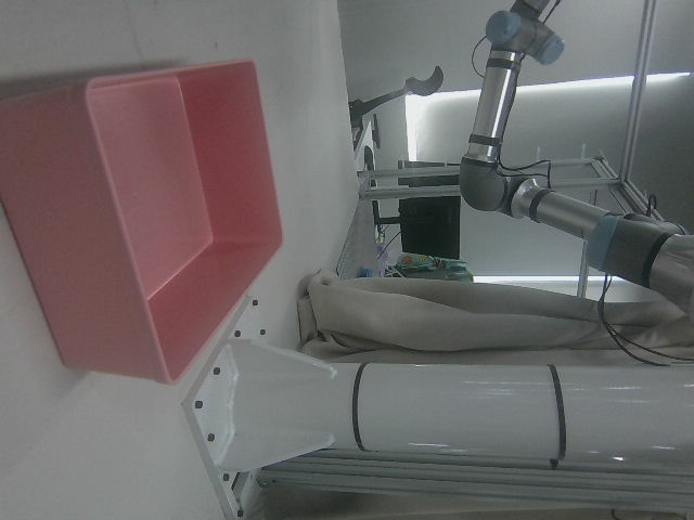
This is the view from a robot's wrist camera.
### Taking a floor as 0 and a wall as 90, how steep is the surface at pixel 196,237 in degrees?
1

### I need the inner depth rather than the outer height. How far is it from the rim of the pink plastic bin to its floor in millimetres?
98

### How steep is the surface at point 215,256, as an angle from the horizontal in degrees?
87

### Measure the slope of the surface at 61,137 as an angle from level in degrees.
86

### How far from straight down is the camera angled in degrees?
79

